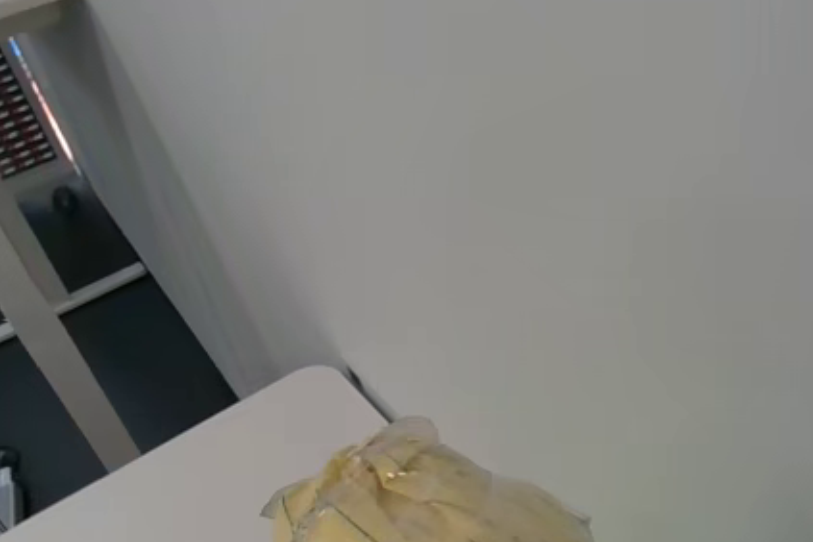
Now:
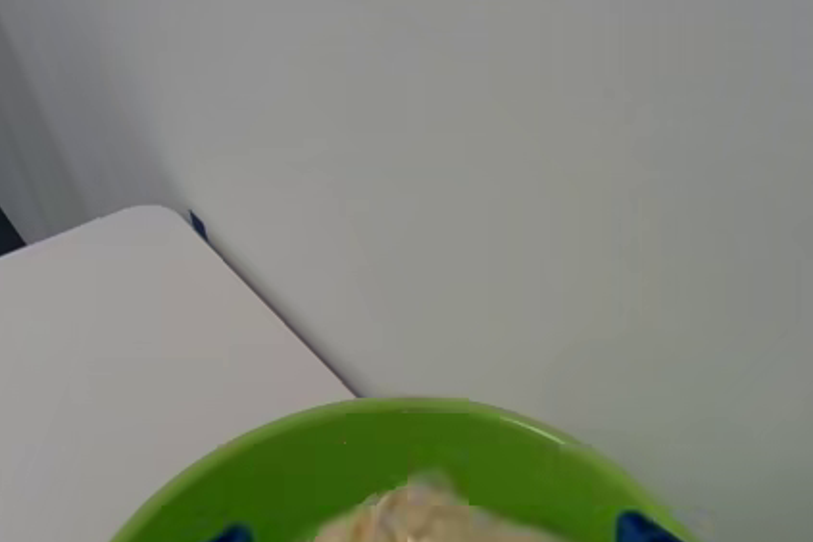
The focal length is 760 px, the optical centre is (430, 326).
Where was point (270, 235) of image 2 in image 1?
[412, 396]
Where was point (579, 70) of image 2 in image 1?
[611, 328]
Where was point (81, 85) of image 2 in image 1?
[258, 263]
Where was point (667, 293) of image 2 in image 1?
[699, 485]
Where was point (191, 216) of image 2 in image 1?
[349, 371]
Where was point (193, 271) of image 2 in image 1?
[354, 423]
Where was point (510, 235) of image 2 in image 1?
[585, 428]
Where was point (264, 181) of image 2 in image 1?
[404, 358]
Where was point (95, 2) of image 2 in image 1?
[267, 211]
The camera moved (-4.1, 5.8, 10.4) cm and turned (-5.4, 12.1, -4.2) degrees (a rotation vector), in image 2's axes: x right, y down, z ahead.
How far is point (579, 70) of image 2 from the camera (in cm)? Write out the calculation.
Match in image 1: (611, 328)
Lens distortion: small
Without the rotation = (611, 328) rotated by (5.4, -12.1, 4.2) degrees = (450, 264)
Shift in y = 264 - 70 = 194 px
Pixels from centre = 264 - 326 = -62 px
Depth = (focal length * move down - pixels from centre * move ahead) / shift = (760 * 5.8 - (-62) * 10.4) / 194 = (4408 - (-644.8)) / 194 = 5052.8 / 194 = 26.0 cm
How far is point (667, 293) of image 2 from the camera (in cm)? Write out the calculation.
Match in image 1: (699, 485)
Lens distortion: small
Without the rotation = (699, 485) rotated by (5.4, -12.1, 4.2) degrees = (517, 418)
Shift in x = 517 - 667 = -150 px
Pixels from centre = 517 - 430 = 87 px
Depth = (focal length * move right - pixels from centre * move ahead) / shift = (760 * (-4.1) - 87 * 10.4) / (-150) = (-3116 - 904.8) / (-150) = -4020.8 / (-150) = 26.8 cm
